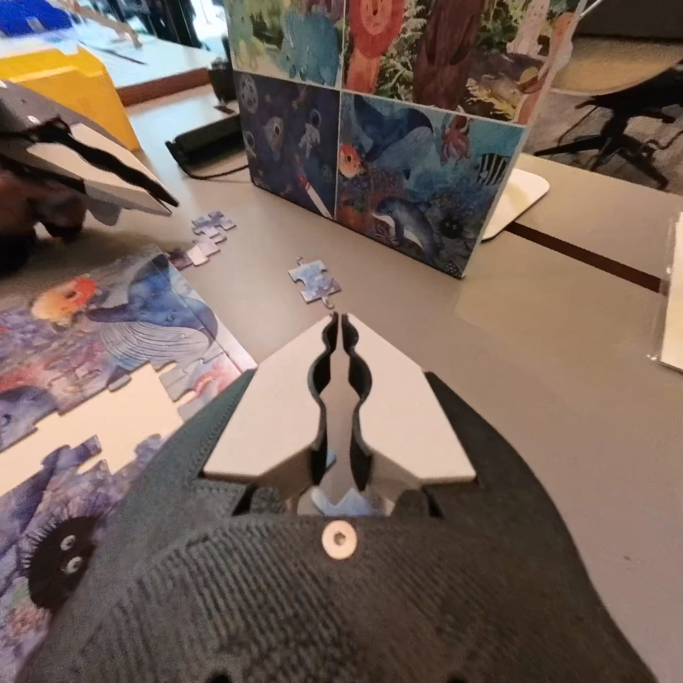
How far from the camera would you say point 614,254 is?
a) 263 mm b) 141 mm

a) 263 mm

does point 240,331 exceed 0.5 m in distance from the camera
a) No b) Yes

a) No

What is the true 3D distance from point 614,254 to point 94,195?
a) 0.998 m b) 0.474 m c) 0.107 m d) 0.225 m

b) 0.474 m

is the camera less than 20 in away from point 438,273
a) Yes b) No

a) Yes

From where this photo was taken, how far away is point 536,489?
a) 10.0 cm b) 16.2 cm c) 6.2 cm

c) 6.2 cm

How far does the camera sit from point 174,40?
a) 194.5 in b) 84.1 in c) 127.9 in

c) 127.9 in

